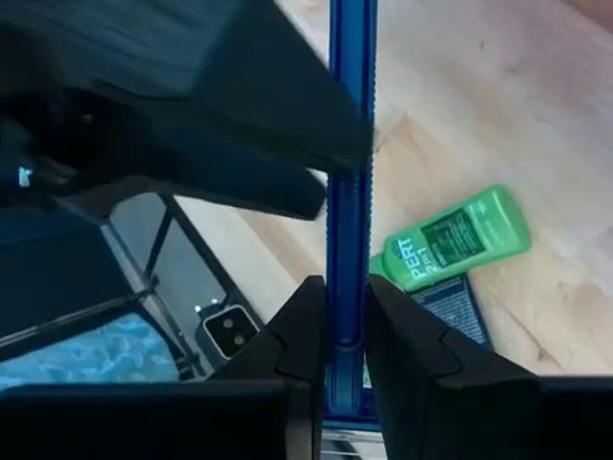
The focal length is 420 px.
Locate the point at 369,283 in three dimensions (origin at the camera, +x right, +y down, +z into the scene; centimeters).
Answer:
(1.6, 1.3, 10.3)

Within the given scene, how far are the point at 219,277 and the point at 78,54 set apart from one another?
36.6 centimetres

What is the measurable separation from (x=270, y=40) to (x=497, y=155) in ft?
0.61

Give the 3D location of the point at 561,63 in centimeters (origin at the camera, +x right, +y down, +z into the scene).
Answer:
(12.3, -8.0, 19.7)

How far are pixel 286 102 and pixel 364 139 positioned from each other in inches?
0.70

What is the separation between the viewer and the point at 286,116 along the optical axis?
0.08 m

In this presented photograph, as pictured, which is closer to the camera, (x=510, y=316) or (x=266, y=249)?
(x=510, y=316)

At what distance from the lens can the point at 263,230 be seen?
0.36m

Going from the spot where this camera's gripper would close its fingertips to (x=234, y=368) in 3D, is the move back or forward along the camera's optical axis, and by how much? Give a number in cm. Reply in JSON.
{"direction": "back", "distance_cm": 4.7}

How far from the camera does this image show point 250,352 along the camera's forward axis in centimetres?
6.8

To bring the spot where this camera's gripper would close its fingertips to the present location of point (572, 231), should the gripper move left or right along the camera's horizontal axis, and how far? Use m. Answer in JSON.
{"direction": "right", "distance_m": 0.123}

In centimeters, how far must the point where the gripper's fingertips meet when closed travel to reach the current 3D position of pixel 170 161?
6.6

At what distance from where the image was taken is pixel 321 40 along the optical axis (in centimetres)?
28.6

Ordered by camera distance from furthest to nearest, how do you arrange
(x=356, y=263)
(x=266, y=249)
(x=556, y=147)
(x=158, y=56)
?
(x=266, y=249)
(x=556, y=147)
(x=356, y=263)
(x=158, y=56)

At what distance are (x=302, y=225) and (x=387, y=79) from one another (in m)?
0.13

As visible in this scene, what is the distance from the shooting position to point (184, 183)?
12.3 cm

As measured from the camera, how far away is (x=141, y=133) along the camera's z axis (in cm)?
12.5

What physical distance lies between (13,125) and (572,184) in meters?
0.23

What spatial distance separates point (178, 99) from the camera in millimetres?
70

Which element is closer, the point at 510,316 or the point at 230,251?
the point at 510,316

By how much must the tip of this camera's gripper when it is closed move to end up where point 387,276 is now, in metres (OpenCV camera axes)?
(0.039, 0.011, 0.151)

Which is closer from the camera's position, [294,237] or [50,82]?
[50,82]

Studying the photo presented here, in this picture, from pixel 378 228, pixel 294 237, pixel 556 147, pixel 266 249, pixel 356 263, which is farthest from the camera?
pixel 266 249

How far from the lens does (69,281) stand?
2.38m

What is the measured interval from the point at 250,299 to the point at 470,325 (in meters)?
0.21

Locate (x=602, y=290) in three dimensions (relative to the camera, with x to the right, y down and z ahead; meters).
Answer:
(0.148, 0.030, 0.204)

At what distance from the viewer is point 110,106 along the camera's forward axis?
12.6 centimetres
